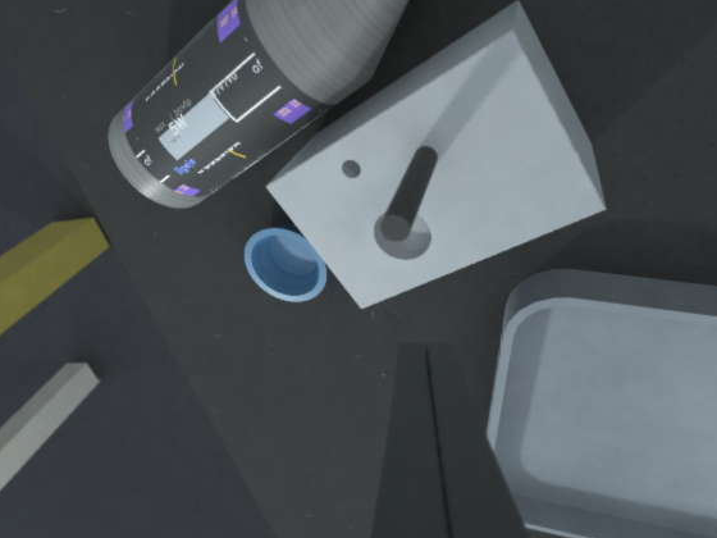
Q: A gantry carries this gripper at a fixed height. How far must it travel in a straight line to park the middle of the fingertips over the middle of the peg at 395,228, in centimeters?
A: 2.4 cm
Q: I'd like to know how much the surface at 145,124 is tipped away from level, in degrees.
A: 28°
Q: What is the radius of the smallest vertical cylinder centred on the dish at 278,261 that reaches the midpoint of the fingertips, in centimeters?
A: 14.0 cm
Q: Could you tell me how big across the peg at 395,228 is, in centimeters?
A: 1.0 cm
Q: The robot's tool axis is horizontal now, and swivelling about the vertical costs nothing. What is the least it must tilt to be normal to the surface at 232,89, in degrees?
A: 88°
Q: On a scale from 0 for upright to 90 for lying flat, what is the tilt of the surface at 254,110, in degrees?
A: 69°
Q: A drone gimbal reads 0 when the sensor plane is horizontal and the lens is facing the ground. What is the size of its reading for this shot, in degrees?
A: 38°
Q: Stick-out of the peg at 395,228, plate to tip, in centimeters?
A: 5.9 cm
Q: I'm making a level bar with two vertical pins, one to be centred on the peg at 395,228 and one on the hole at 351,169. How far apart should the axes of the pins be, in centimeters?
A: 3.3 cm
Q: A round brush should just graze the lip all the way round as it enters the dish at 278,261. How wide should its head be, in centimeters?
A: 4.6 cm
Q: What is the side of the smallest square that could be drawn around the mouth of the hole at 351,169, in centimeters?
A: 0.9 cm
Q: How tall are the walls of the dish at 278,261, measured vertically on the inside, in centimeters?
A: 1.6 cm
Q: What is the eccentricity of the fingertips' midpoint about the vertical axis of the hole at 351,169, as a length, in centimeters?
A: 5.0 cm
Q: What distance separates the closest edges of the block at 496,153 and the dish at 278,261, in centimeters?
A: 3.5 cm
